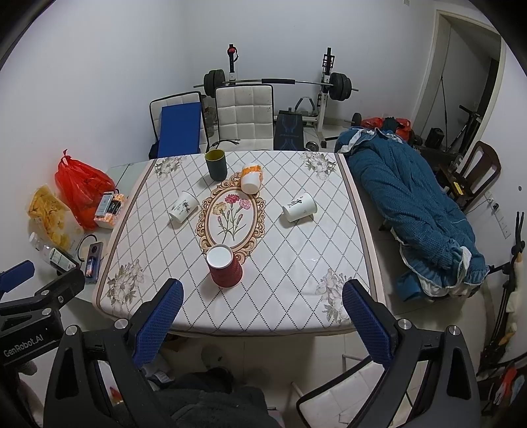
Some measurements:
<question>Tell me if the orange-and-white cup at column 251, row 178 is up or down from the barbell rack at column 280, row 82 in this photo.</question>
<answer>down</answer>
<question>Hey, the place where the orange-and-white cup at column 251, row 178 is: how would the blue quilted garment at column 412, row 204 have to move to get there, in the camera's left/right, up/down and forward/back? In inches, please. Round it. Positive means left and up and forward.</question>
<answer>(+41, +1, -17)</answer>
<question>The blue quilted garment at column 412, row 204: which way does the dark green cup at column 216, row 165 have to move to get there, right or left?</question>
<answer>right</answer>
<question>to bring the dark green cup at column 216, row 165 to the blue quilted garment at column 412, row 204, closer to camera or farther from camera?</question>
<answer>farther</answer>
